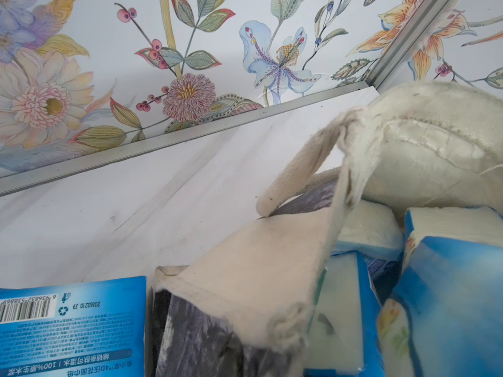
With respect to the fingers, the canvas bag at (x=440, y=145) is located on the right.
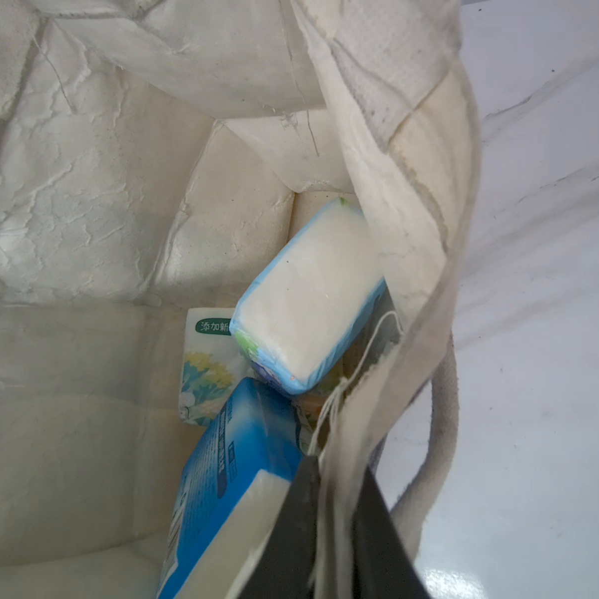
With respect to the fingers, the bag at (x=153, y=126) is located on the left.
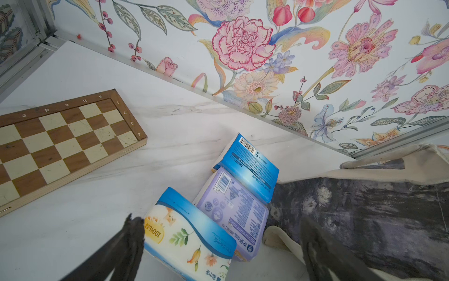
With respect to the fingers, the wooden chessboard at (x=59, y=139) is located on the left.
